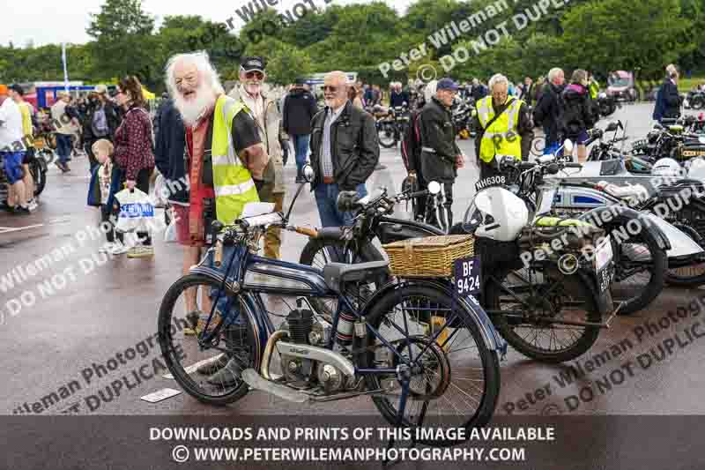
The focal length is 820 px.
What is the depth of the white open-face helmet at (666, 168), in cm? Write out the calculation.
Edges: (652, 167), (682, 169)
Real size ≈ 30.0 cm
Size in the image = √((682 − 652)² + (169 − 167)²) = 30 px
Distance from the camera = focal length × real size / size in the image = 820 × 30.0 / 30 = 820.0 cm
